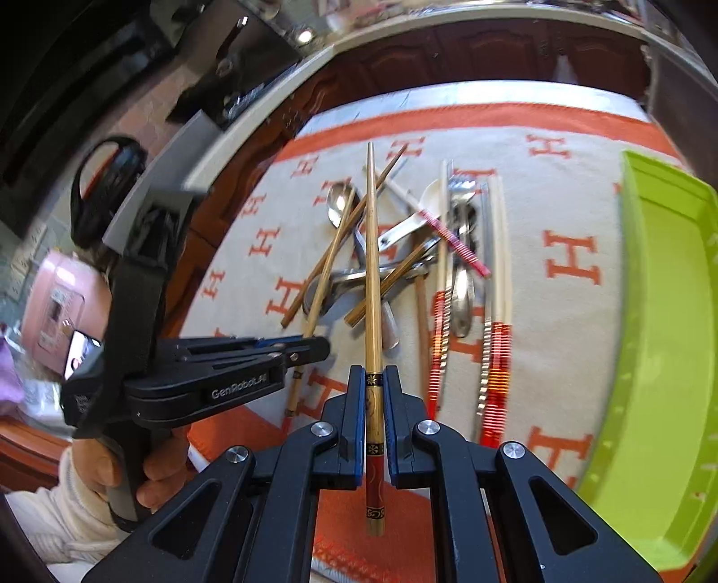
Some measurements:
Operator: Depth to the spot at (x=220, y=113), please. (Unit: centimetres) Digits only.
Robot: 60.7
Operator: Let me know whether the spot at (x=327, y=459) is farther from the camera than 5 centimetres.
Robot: yes
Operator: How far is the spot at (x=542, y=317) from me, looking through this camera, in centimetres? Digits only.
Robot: 14.4
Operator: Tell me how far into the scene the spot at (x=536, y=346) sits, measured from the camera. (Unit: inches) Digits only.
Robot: 5.5
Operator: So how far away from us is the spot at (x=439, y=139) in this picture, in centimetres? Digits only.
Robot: 25.6
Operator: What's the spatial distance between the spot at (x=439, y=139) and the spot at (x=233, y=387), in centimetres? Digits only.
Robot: 30.0
